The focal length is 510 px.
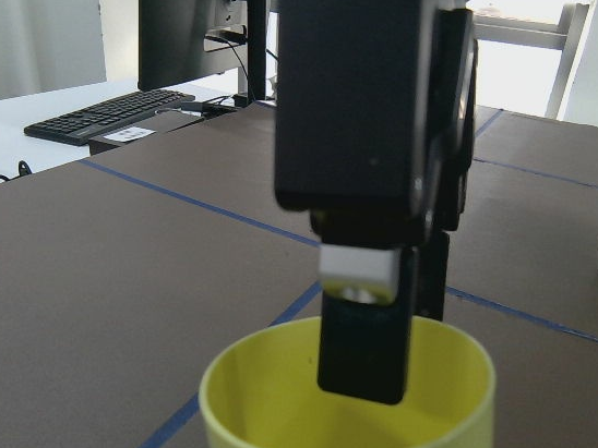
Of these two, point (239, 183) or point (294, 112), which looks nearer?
point (294, 112)

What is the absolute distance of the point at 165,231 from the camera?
1.714 ft

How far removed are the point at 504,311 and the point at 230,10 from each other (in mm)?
835

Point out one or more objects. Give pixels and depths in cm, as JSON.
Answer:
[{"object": "yellow cup", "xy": [259, 421], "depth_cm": 15.3}]

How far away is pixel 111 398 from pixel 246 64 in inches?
36.91

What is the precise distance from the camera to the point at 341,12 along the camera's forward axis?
109 mm

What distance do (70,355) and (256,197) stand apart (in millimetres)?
303

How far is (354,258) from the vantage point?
12.9 centimetres

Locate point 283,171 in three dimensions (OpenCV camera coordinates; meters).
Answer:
(-0.004, -0.012, 0.121)

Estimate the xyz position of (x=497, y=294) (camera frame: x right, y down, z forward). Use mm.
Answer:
(183, 65, 461)

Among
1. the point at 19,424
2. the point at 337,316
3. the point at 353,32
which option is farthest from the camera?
the point at 19,424

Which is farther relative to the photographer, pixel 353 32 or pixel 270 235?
pixel 270 235

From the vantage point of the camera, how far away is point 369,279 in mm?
129

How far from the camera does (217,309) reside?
0.415m

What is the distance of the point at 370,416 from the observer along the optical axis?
0.160 m

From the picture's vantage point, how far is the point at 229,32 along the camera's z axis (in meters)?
1.047

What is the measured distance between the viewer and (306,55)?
0.114 meters

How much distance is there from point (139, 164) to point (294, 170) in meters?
0.601
